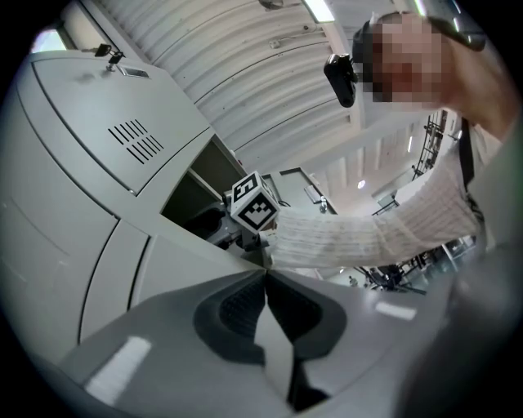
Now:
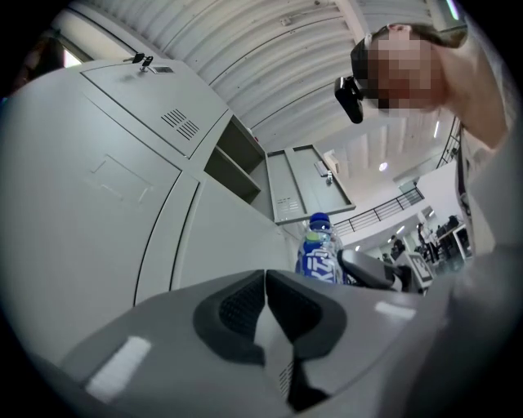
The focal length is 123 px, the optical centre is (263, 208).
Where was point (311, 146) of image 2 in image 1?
[299, 169]
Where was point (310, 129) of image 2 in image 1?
[292, 152]
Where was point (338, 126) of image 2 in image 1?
[319, 150]
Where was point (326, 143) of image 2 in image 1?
[308, 166]
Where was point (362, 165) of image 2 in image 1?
[341, 184]
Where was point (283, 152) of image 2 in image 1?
[269, 176]
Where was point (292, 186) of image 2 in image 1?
hidden
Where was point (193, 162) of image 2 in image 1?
[142, 201]
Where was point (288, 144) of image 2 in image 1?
[271, 167]
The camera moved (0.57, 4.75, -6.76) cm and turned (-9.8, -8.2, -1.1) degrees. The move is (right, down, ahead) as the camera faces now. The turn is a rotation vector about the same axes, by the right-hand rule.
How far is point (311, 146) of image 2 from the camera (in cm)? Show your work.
In image 1: (299, 169)
Lens distortion: too large to triangulate
Depth by eye ≈ 56.1 cm
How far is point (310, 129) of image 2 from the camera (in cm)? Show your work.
In image 1: (292, 152)
Lens distortion: too large to triangulate
Depth by eye ≈ 143.6 cm
